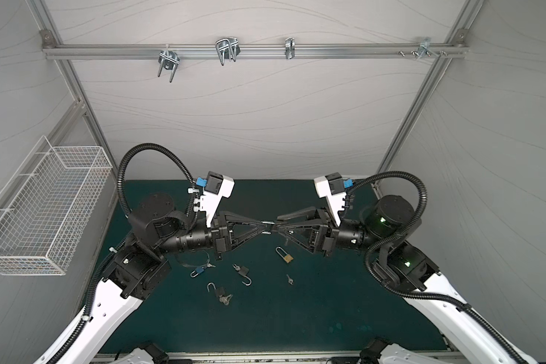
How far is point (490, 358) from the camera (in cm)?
39.4
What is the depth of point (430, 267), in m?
0.470
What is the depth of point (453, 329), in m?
0.433
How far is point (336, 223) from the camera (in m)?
0.490
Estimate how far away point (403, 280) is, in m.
0.457
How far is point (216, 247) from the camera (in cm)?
46.5
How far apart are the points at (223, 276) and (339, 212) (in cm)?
54.4
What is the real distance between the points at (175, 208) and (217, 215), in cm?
12.9
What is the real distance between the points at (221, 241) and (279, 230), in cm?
11.8
